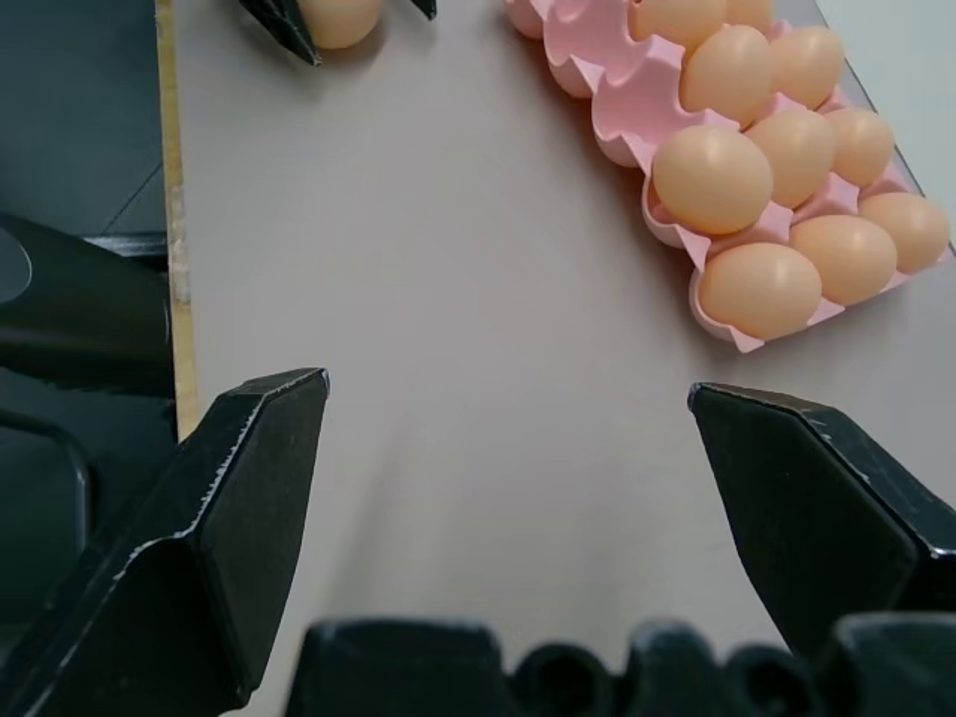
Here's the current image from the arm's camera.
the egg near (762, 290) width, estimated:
4.3 centimeters
